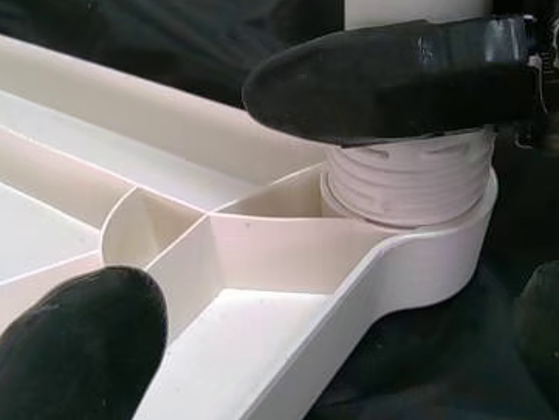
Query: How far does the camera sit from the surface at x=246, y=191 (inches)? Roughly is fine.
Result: 10 inches
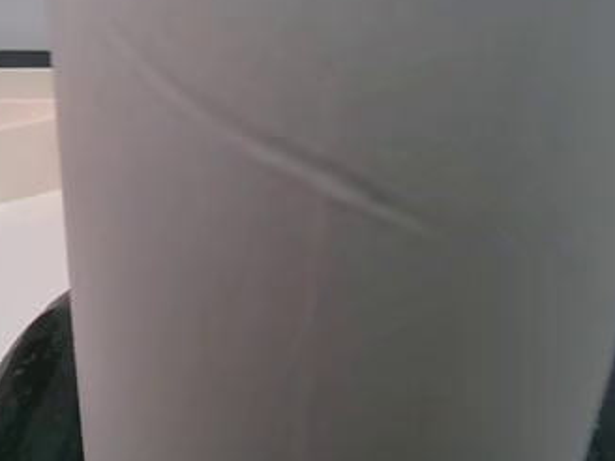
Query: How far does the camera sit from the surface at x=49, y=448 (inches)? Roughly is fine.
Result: 2 inches
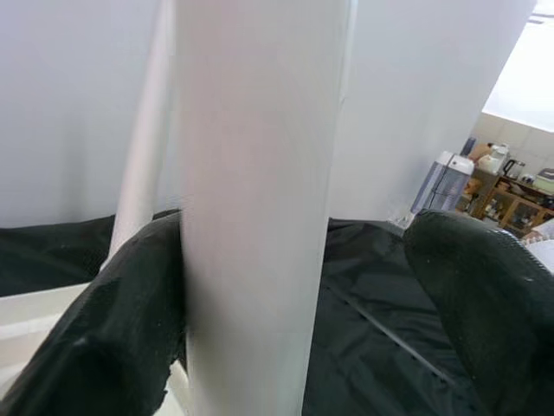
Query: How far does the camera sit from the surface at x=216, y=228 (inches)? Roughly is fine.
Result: 3 inches
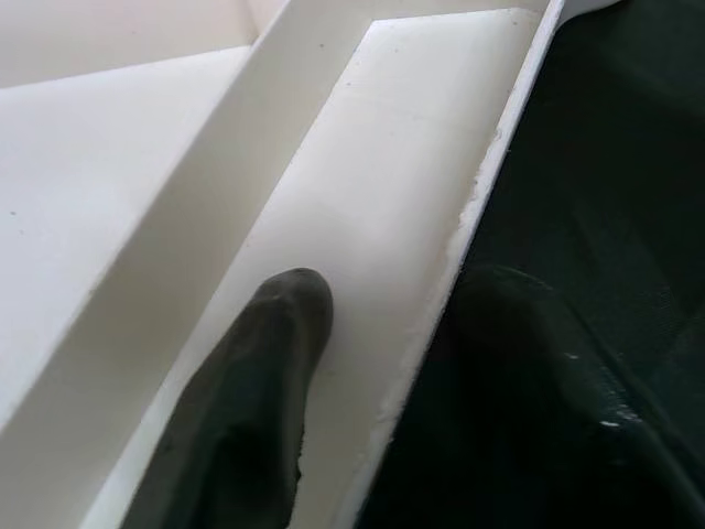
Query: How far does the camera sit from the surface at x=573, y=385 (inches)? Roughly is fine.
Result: 2 inches
